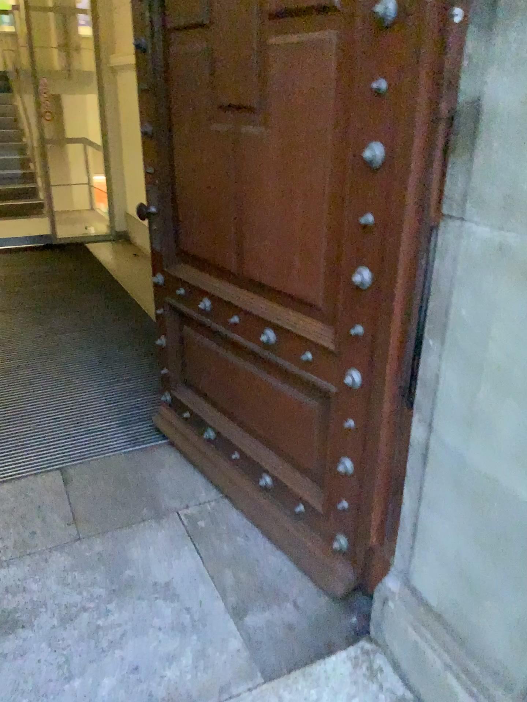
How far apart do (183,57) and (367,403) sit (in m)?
1.35

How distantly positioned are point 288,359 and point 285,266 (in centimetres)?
30

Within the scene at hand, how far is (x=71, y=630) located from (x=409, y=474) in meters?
1.12

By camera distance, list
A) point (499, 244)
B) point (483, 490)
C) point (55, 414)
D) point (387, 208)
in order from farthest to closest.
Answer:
point (55, 414), point (387, 208), point (483, 490), point (499, 244)

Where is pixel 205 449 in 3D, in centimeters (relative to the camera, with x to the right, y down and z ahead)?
(-24, 46, 251)

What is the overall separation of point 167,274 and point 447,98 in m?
1.44

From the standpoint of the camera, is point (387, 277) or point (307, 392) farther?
point (307, 392)

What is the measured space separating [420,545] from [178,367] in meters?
1.41

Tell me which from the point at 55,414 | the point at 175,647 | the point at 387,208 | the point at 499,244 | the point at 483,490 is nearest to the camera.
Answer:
the point at 499,244

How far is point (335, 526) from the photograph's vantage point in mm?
1911

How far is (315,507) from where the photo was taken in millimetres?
1978

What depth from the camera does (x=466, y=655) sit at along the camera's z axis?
141cm

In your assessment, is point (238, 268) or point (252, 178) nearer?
point (252, 178)

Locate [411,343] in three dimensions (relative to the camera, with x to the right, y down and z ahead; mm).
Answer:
(383, -1, 1495)

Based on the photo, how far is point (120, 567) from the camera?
6.57 ft

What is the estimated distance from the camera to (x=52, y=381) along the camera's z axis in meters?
3.32

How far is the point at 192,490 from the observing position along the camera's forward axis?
95.4 inches

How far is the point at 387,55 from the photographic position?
4.36 ft

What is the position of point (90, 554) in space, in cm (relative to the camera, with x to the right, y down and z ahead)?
(-61, 75, 206)

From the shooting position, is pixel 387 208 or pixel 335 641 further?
pixel 335 641

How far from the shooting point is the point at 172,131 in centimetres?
219

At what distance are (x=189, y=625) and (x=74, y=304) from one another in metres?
3.22

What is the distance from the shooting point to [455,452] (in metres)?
1.36
